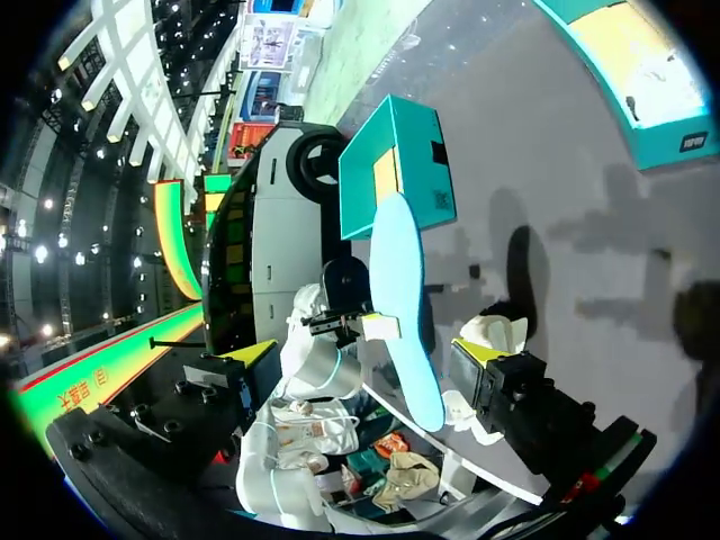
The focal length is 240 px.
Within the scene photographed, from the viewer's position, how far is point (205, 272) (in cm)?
220.2

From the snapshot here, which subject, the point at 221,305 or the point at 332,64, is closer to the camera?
the point at 221,305

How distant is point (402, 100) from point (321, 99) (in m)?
5.158

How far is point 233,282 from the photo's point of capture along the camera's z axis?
94.04 inches

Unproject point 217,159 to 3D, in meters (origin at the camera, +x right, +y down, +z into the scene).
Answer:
(-4.421, -3.001, 5.689)

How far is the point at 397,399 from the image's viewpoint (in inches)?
28.80

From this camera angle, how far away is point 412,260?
207mm

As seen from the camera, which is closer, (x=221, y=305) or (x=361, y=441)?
(x=361, y=441)

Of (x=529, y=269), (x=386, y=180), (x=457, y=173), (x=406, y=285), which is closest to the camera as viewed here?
(x=406, y=285)

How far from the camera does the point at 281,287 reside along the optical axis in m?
2.529

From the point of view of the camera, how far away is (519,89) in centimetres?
28.8

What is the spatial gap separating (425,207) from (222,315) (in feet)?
8.738

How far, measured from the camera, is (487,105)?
367 millimetres

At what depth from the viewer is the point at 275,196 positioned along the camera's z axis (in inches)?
100.87

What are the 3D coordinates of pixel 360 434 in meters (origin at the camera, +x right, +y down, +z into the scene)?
(-0.029, 1.025, 1.121)

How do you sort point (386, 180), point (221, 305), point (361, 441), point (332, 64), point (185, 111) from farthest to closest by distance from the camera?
point (185, 111) → point (332, 64) → point (221, 305) → point (361, 441) → point (386, 180)

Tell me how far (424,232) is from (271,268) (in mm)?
2243

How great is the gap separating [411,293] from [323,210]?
2760 millimetres

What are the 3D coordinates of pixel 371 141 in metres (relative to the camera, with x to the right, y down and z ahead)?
(0.019, -0.362, 0.668)

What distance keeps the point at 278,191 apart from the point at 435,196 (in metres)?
2.499

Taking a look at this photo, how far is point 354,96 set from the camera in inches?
111.93

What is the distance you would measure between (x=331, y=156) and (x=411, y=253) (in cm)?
304.7

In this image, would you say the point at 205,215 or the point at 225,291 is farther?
the point at 205,215
